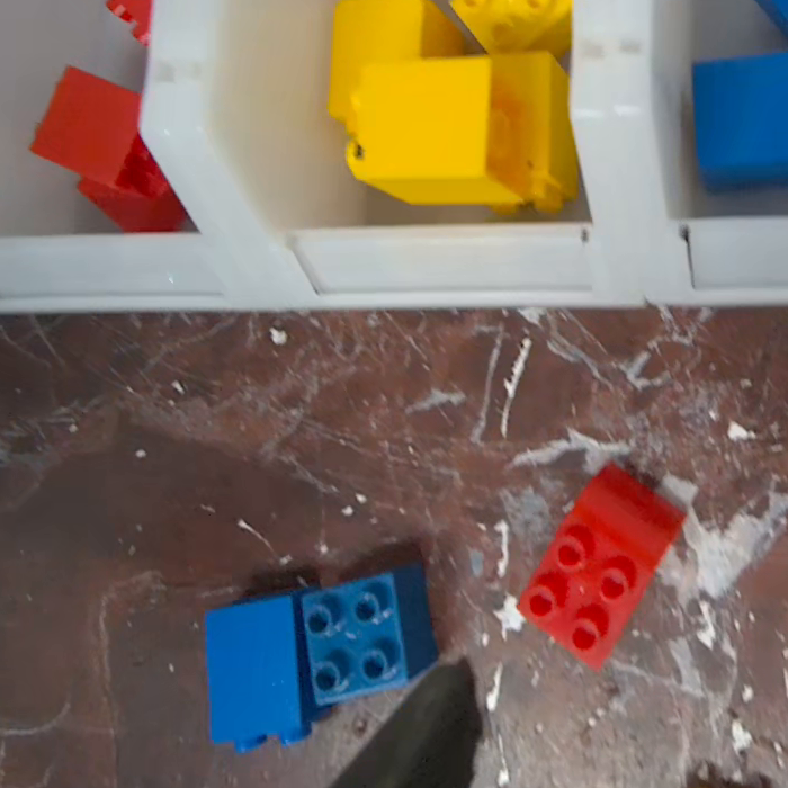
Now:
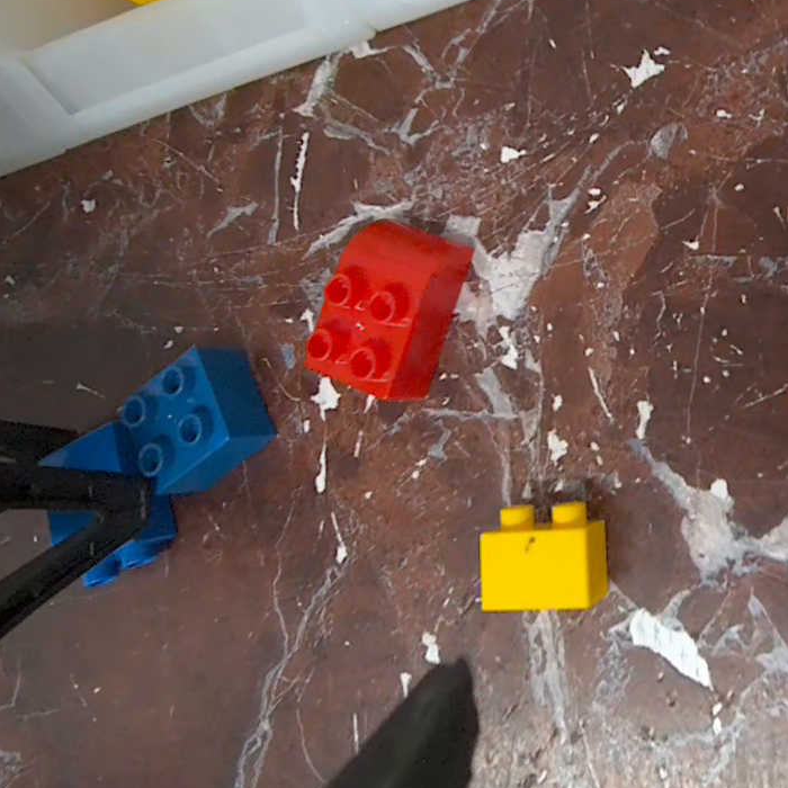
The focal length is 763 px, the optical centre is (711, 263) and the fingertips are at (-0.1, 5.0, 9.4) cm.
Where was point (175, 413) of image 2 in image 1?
[359, 636]
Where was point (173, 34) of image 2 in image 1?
[452, 259]
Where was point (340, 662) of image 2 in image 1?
out of view
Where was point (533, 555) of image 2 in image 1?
out of view
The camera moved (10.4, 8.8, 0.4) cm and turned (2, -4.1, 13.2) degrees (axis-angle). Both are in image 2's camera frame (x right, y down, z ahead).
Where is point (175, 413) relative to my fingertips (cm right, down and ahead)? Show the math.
Same point in image 1: (359, 636)
Lens distortion: small
With the camera's turn undone = (359, 636) rotated by (-2, 4.1, -13.2) degrees = (512, 724)
Shift in x = 512 − 175 = 337 px
Pixels from centre = 512 − 711 = -199 px
Depth = (focal length × move right − pixels from centre × move ahead) / shift = (763 × 10.4 − (-199) × 0.4) / 337 = (7935.2 − (-79.6)) / 337 = 8014.8 / 337 = 23.8 cm
Right of the camera ≈ -16.7 cm
Down from the camera ≈ 4.4 cm
From the fingertips = (right, down, depth) − fingertips = (-16.7, 4.4, 23.8) − (-0.1, 5.0, 9.4) = (-16.6, -0.6, 14.4) cm
Is that point where the fingertips would close? no
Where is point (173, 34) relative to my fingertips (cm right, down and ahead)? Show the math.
Same point in image 1: (452, 259)
Lens distortion: small
With the camera's turn undone = (452, 259) rotated by (-2, 4.1, -13.2) degrees = (519, 337)
Shift in x = 519 − 173 = 346 px
Pixels from centre = 519 − 711 = -192 px
Depth = (focal length × move right − pixels from centre × move ahead) / shift = (763 × 10.4 − (-192) × 0.4) / 346 = (7935.2 − (-76.8)) / 346 = 8012 / 346 = 23.2 cm
Right of the camera ≈ -16.4 cm
Down from the camera ≈ -6.6 cm
From the fingertips = (right, down, depth) − fingertips = (-16.4, -6.6, 23.2) − (-0.1, 5.0, 9.4) = (-16.3, -11.6, 13.8) cm
Is that point where the fingertips would close? no
